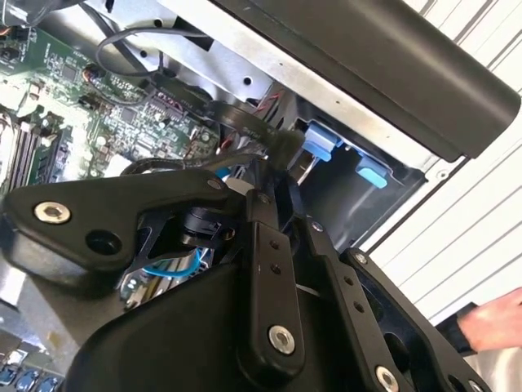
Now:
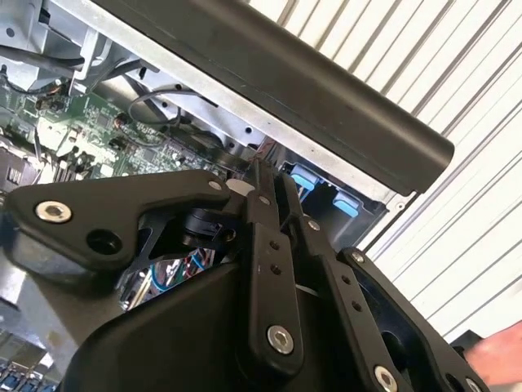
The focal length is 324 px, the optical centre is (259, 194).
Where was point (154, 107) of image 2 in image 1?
[130, 56]
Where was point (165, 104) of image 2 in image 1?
[144, 54]
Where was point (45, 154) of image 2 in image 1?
[3, 115]
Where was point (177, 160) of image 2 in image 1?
[161, 121]
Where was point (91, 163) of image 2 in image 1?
[60, 126]
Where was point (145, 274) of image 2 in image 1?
hidden
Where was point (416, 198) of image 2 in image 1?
[464, 163]
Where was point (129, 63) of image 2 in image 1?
out of view
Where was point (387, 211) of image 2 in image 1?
[426, 181]
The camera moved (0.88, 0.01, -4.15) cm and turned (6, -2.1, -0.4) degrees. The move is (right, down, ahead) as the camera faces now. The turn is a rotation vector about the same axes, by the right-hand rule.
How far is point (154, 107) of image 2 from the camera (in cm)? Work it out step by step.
In image 1: (130, 56)
Lens distortion: small
With the camera's turn undone = (130, 56) rotated by (-6, 2.1, 0.4) degrees = (149, 95)
Shift in y = 95 - 107 = -12 px
Pixels from centre = 95 - 194 = -99 px
Depth = (focal length * move down - pixels from centre * move ahead) / shift = (324 * 0.01 - (-99) * (-4.15)) / (-12) = (3.24 - 410.85) / (-12) = -407.61 / (-12) = 34.0 cm
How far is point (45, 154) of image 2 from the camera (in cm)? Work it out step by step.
In image 1: (3, 115)
Lens distortion: small
With the camera's turn undone = (3, 115) rotated by (-6, 2.1, 0.4) degrees = (27, 150)
Shift in x = 27 - 45 = -18 px
Pixels from centre = 27 - 259 = -232 px
Depth = (focal length * move right - pixels from centre * move ahead) / shift = (324 * 0.88 - (-232) * (-4.15)) / (-18) = (285.12 - 962.8) / (-18) = -677.68 / (-18) = 37.6 cm
